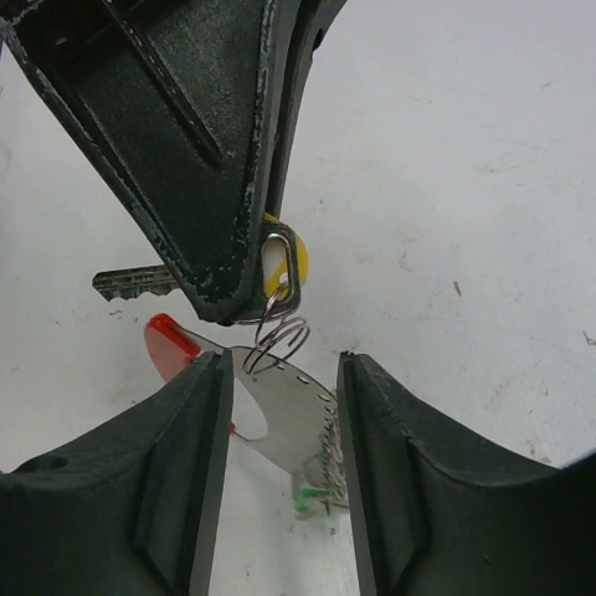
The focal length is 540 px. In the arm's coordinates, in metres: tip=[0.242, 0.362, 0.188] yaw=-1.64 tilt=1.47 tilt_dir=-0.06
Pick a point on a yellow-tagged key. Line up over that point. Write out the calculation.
Yellow-tagged key: pixel (297, 255)
Going straight down, the gripper lands at: (290, 513)
Gap right in the image: about 0.004 m
Gap up in the image: about 0.012 m
Image right, in the arm's axes = (cos(yaw), sin(yaw)) = (cos(-1.64), sin(-1.64)) = (-0.069, -0.998)
Image up, in the arm's axes = (-sin(yaw), cos(yaw)) = (0.998, -0.069)
Move = gap right * image right + gap up * image up = 0.004 * (-0.069, -0.998) + 0.012 * (0.998, -0.069) = (0.012, -0.005) m
Target = tip + move = (0.242, 0.362) + (0.012, -0.005) = (0.254, 0.357) m
Distance to move = sqrt(0.012^2 + (-0.005)^2) = 0.013 m
Lined up to begin with (within 0.02 m)? 0.013 < 0.02, so yes
